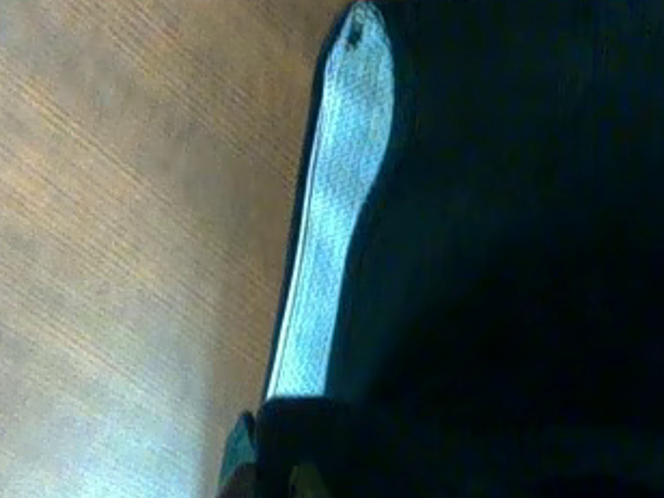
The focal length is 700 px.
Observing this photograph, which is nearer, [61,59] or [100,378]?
[61,59]

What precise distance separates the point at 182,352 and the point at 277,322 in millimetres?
26

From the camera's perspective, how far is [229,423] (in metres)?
0.191

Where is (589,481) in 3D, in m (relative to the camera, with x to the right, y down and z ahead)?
(0.072, 0.065, 0.200)

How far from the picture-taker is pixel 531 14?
160 mm

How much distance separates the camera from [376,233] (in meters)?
0.175

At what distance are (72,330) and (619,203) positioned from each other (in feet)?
0.465

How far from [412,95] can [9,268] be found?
0.106 meters

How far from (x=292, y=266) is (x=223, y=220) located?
21 millimetres

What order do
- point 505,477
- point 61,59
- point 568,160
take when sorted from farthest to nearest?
point 505,477, point 568,160, point 61,59

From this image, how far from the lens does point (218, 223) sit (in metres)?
0.169

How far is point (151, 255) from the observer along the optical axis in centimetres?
17.0

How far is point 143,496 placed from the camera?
19.7 centimetres

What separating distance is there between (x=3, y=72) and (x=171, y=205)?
0.047 metres

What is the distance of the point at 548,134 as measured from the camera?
0.560 feet

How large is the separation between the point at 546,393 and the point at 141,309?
0.367 ft

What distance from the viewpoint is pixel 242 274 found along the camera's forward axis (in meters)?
0.175

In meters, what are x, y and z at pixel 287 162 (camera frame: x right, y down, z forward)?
(-0.011, -0.020, 0.166)

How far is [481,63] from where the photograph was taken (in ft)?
0.533

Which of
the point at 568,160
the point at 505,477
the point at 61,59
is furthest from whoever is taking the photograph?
the point at 505,477

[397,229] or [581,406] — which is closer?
[397,229]

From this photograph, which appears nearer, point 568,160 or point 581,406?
point 568,160

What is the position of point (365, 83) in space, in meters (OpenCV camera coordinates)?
(0.007, -0.038, 0.160)
